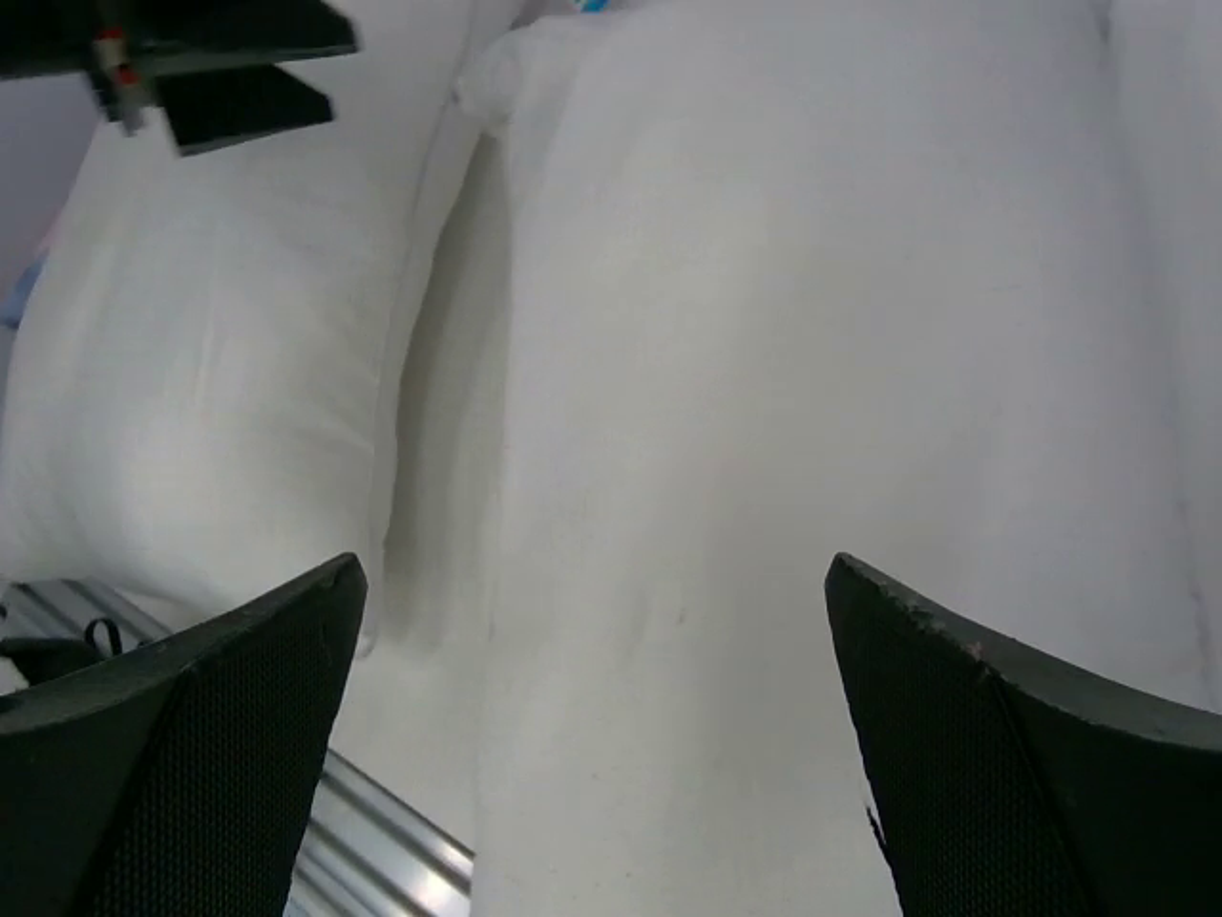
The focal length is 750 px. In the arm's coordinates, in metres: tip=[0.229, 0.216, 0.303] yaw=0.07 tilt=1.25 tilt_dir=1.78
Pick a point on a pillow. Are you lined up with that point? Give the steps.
Pillow: pixel (197, 440)
Spot straight below the gripper: (806, 675)
Gap right in the image ≈ -0.313 m
Gap up in the image ≈ 0.128 m
Image right, in the arm's axes = (cos(yaw), sin(yaw)) = (cos(0.07), sin(0.07)) = (0.998, 0.070)
Image up, in the arm's axes = (-sin(yaw), cos(yaw)) = (-0.070, 0.998)
Move = gap right × image right + gap up × image up = -0.313 × (0.998, 0.070) + 0.128 × (-0.070, 0.998) = (-0.321, 0.106) m
Goal = tip + move = (0.229, 0.216) + (-0.321, 0.106) = (-0.092, 0.322) m
Length of the move = √((-0.321)² + 0.106²) = 0.338 m
Lined up (within 0.02 m)? 0.338 ≥ 0.02, so no
